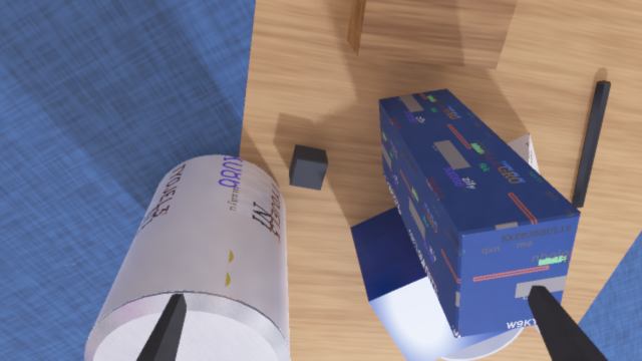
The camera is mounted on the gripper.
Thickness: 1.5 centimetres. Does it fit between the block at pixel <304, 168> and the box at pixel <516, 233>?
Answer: yes
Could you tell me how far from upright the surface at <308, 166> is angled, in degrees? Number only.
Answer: 89
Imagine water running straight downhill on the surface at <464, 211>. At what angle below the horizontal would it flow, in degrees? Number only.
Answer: 90
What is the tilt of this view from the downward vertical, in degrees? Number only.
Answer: 31
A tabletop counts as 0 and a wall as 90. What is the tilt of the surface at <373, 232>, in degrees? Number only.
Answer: 90
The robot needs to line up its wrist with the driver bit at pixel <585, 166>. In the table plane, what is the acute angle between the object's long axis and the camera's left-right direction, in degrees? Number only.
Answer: 83
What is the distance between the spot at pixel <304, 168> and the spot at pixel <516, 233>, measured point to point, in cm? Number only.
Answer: 11.9
